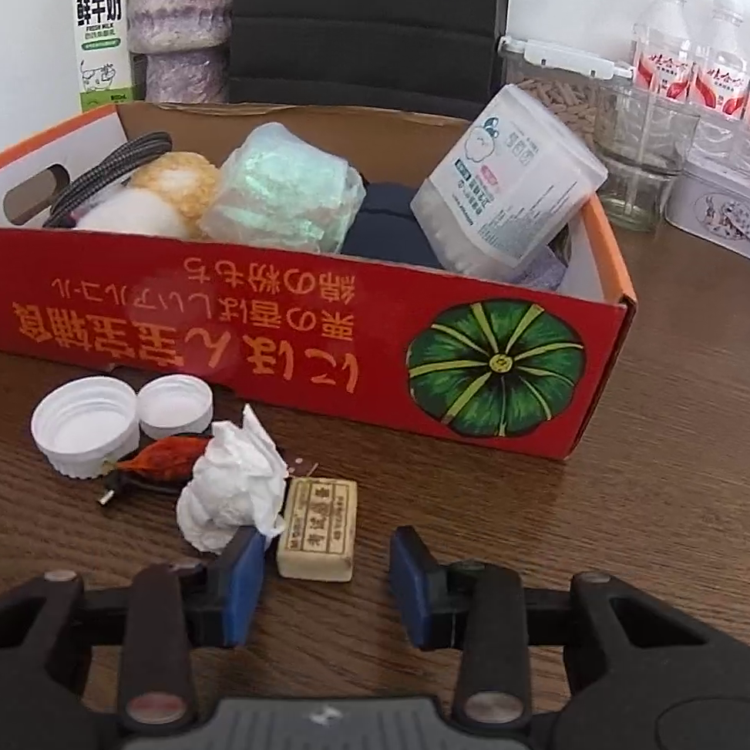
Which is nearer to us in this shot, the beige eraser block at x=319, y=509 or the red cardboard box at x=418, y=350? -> the beige eraser block
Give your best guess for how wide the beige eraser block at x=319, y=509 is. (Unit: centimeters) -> 1.9 cm
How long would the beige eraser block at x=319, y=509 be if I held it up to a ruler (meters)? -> 0.029 m
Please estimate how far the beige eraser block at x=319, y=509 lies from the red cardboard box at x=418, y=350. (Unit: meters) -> 0.064 m
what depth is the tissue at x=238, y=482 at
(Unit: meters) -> 0.150 m
